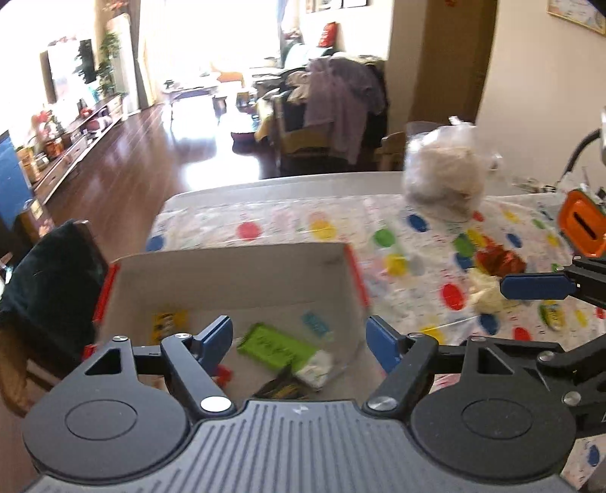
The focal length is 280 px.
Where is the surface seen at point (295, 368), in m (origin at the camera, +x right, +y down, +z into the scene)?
(-0.006, 0.126, 0.295)

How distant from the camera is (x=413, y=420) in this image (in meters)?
0.049

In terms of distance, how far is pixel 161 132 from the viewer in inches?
111.58

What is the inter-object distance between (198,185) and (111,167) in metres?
1.173

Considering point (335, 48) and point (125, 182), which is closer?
point (125, 182)

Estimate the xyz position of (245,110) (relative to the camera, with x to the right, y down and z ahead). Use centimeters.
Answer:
(-64.3, -167.8, 302.8)

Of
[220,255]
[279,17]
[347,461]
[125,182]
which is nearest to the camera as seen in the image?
[347,461]

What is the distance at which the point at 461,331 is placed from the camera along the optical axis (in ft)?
1.141

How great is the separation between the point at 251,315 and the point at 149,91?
469.3cm

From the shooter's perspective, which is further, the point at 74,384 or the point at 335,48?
the point at 335,48

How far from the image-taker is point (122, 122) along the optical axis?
10.660 ft

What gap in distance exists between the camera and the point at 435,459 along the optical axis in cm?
3.7

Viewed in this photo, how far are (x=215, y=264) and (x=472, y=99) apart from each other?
2.787 m

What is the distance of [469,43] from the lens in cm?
157.5

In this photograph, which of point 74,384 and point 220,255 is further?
point 220,255

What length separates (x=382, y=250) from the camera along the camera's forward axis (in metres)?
0.462

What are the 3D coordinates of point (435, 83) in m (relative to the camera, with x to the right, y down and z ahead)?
(1.113, -1.390, 1.838)

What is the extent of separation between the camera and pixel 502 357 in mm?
71

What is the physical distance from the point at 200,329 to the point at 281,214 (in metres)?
0.266

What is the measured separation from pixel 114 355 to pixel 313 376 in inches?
9.65

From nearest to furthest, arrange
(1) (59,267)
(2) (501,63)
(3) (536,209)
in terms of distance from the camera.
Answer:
(1) (59,267)
(3) (536,209)
(2) (501,63)

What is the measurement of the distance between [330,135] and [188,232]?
5.355 ft

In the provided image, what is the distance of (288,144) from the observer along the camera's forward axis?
192.8 centimetres
